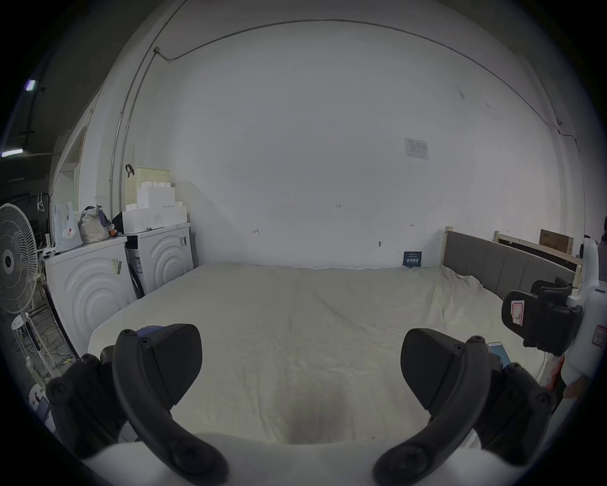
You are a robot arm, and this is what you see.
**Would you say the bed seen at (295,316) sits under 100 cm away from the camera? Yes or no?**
Yes.

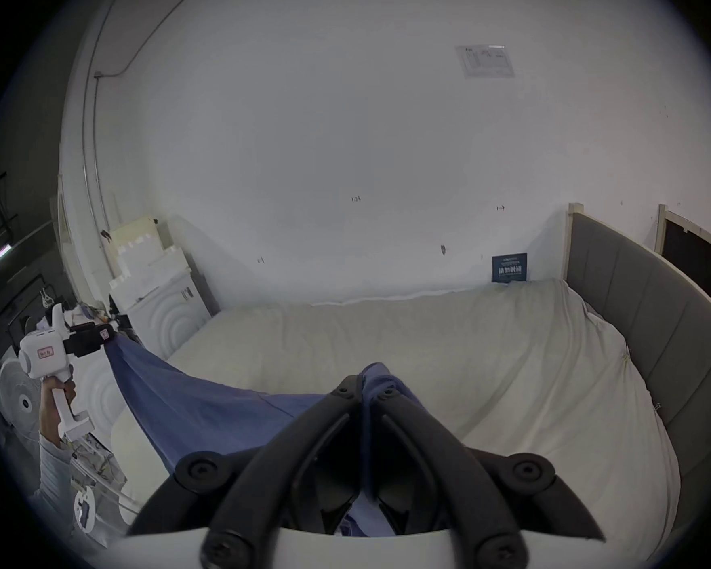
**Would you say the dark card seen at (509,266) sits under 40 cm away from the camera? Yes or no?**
No.

